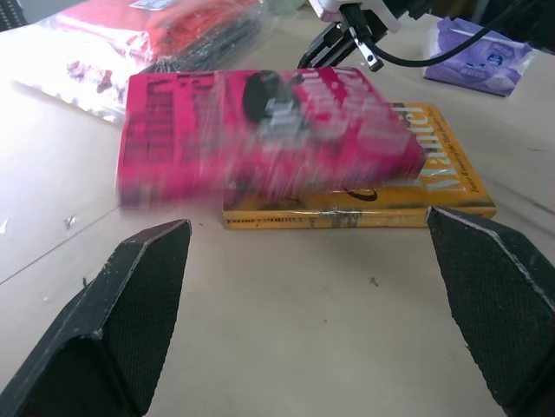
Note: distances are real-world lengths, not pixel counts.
Kindly provide the distance between the spot at pixel (52, 300) and the spot at pixel (517, 92). Use a full sentence.
=> The distance from the spot at pixel (52, 300) to the spot at pixel (517, 92) is 0.56 metres.
Determine whether the spot at pixel (52, 300) is located at a distance greater than 0.5 metres from the camera. Reply YES or NO.
=> NO
camera to the spot at pixel (355, 352) distance pls
Use a full sentence.
=> The z-distance from the camera to the spot at pixel (355, 352) is 0.20 metres.
